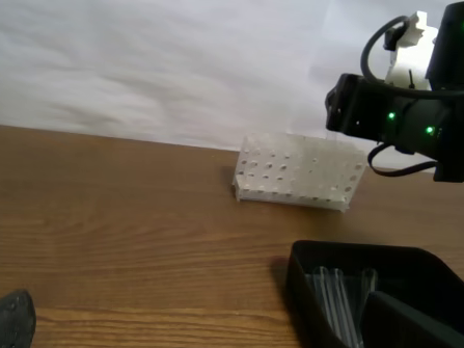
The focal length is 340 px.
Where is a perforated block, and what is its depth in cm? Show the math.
Location: (298, 172)
Edge pixels: (237, 163), (361, 177)
Size in the image = √((361 − 237)² + (177 − 163)²) = 125 px
True size ≈ 18.9 cm
Distance = focal length × true size / size in the image = 340 × 18.9 / 125 = 51.4 cm
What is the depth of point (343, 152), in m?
0.479
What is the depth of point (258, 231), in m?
0.447
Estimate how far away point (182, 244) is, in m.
0.398
